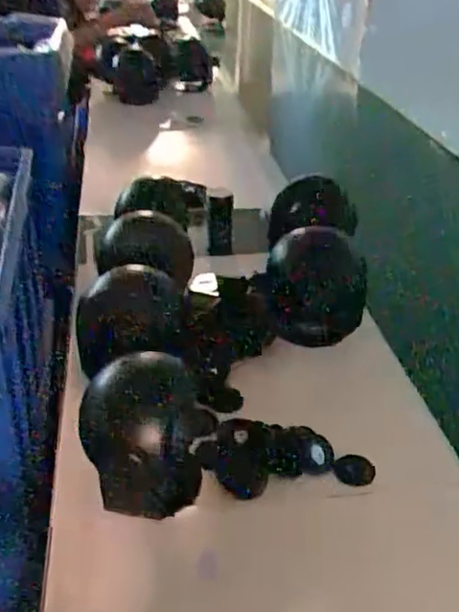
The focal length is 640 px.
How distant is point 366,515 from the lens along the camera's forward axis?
549mm

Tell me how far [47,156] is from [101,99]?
0.243 metres

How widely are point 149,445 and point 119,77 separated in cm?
145.5

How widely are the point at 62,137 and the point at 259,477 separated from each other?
1304 millimetres

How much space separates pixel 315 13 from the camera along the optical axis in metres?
2.506

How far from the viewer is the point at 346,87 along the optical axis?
2.242m

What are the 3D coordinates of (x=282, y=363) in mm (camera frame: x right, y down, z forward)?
(61, 66, 736)

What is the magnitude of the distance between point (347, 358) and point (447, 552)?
26.7 centimetres

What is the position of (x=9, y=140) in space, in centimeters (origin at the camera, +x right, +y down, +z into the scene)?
(-58.8, -44.0, 172.8)

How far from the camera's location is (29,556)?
0.656 meters

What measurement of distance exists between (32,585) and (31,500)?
0.089 meters

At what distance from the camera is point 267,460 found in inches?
23.44

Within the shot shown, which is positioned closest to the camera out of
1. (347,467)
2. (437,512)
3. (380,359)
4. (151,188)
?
(437,512)

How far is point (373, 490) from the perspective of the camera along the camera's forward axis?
56.6 centimetres

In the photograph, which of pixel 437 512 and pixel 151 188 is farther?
pixel 151 188

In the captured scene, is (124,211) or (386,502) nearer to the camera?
(386,502)

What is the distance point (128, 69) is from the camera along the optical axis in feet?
5.731

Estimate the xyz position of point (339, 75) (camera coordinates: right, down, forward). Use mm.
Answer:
(377, -787, 2235)

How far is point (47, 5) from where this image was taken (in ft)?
7.943

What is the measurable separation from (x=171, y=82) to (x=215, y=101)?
12.6 cm

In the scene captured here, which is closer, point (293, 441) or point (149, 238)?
point (293, 441)

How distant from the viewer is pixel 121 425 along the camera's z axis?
0.541m

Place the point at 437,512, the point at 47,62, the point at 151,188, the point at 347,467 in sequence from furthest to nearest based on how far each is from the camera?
the point at 47,62, the point at 151,188, the point at 347,467, the point at 437,512
